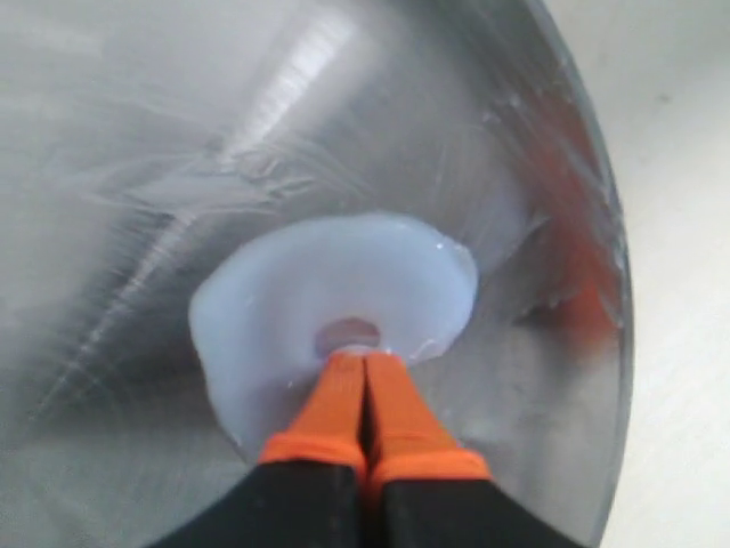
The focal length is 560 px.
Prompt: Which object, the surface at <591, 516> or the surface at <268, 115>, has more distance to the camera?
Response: the surface at <591, 516>

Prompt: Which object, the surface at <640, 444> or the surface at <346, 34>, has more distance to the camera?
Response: the surface at <640, 444>

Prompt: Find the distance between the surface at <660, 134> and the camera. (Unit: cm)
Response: 14.0 cm

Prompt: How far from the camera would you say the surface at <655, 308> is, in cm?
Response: 15.0 cm

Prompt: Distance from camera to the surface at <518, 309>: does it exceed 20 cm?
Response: no

